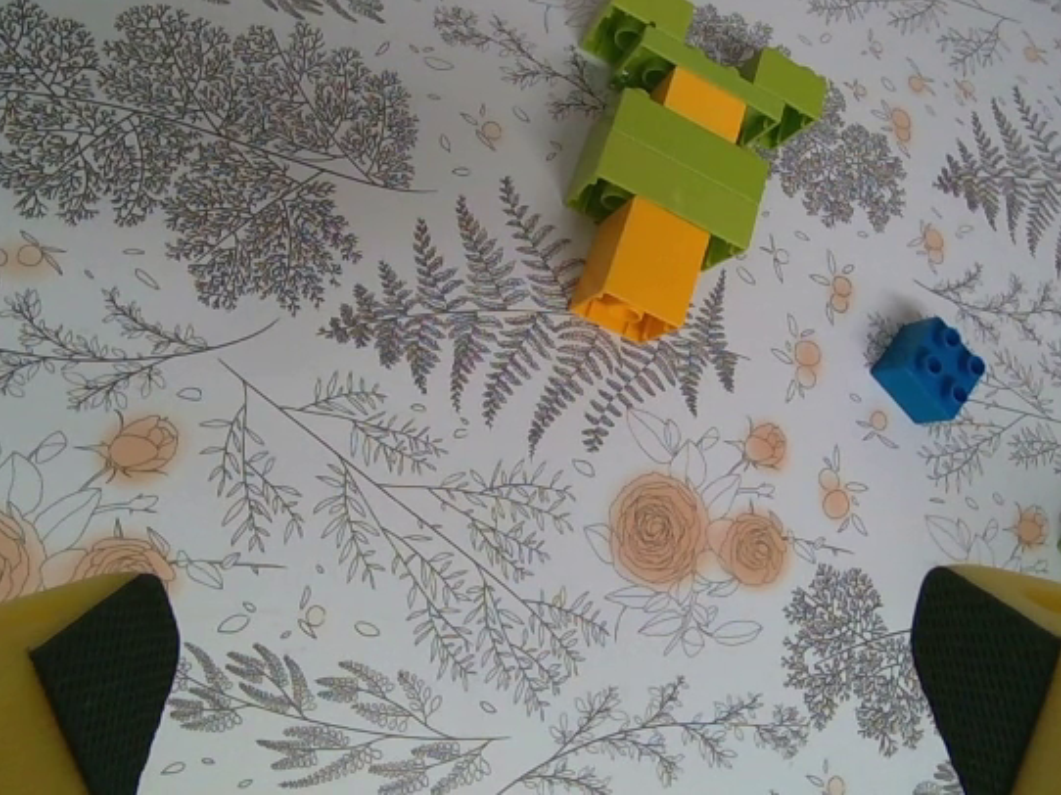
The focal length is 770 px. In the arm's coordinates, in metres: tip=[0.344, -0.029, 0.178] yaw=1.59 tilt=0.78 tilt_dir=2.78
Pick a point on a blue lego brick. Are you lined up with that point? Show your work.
Blue lego brick: pixel (926, 369)
Spot straight below the gripper: (367, 559)
Offset right in the picture ≈ 0.220 m
Offset up in the picture ≈ 0.070 m
Picture right, in the arm's axes = (cos(yaw), sin(yaw)) = (cos(1.59), sin(1.59)) = (-0.019, 1.000)
Picture up, in the arm's axes = (-sin(yaw), cos(yaw)) = (-1.000, -0.019)
Move = offset right × picture right + offset up × picture up = 0.220 × (-0.019, 1.000) + 0.070 × (-1.000, -0.019) = (-0.074, 0.219) m
New position = tip + move = (0.344, -0.029) + (-0.074, 0.219) = (0.270, 0.190) m
Distance to move = √((-0.074)² + 0.219²) = 0.231 m
Lined up (within 0.02 m)? 0.231 ≥ 0.02, so no
